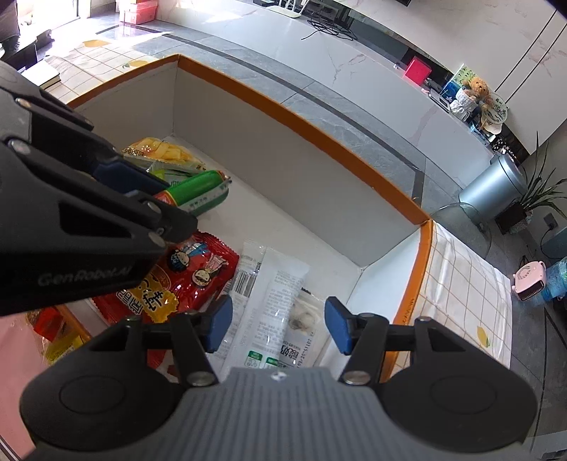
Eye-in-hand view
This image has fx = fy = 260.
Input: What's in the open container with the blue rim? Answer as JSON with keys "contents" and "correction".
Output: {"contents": "packaged items, including a shiny red packet and clear plastic packaging", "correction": "the rim is orange-brown, not blue"}
Input: the red snack bag @ (184, 280) or the spot at (501, 225) nearer to camera
Reply in plain English.
Output: The red snack bag @ (184, 280), by the look of it.
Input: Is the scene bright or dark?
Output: Bright and evenly lit
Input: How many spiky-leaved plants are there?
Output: There is one spiky-leaved plant.
